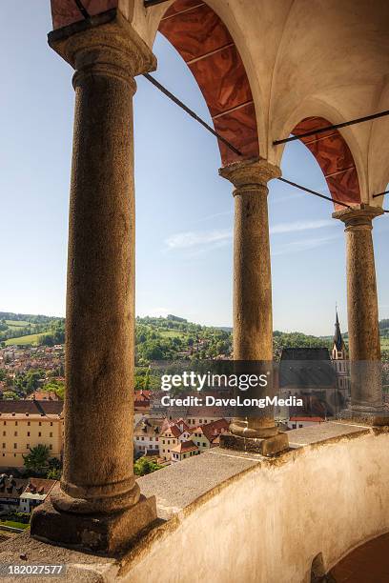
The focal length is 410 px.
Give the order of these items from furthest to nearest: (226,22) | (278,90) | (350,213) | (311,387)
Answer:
1. (311,387)
2. (350,213)
3. (278,90)
4. (226,22)

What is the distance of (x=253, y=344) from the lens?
4.75 metres

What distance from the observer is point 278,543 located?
4395 millimetres

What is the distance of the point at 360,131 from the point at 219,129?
341 centimetres

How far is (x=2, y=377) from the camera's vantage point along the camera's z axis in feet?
161

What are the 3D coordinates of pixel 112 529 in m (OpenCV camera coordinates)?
(-0.48, 1.38, 2.37)

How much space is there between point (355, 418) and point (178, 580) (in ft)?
15.3

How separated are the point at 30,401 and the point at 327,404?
31.8m

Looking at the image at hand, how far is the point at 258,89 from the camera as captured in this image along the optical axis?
5.28 meters

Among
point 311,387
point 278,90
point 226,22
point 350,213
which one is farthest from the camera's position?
point 311,387

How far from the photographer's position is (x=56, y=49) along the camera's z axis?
9.60ft

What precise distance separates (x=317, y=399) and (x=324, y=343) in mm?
5465

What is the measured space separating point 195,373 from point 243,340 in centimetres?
116

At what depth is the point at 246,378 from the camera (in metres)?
4.75

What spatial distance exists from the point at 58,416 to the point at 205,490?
46.6 metres

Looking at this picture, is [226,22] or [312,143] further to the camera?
[312,143]

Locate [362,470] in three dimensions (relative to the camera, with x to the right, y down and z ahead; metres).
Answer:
(2.45, 2.60, 5.93)

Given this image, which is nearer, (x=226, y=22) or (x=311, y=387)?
(x=226, y=22)

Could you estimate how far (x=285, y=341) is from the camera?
20.5m

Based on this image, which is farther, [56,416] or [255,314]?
[56,416]

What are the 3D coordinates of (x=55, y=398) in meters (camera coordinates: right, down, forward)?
(-15.96, 12.34, 46.88)

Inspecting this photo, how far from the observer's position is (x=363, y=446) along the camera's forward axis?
236 inches

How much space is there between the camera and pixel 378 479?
6102 millimetres
